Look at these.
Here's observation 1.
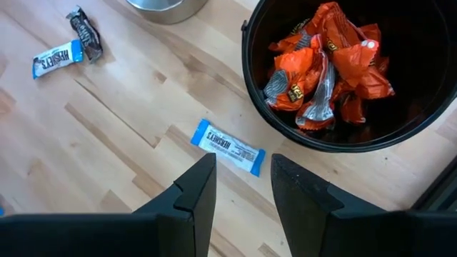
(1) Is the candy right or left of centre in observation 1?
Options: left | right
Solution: left
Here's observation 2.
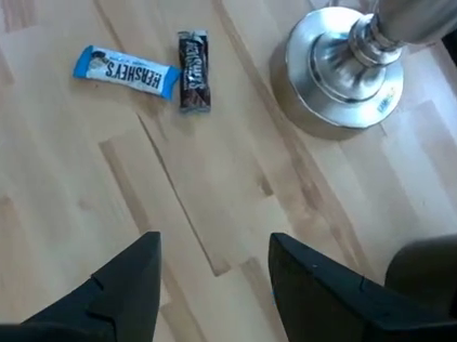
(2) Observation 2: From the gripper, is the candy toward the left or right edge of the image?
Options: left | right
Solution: left
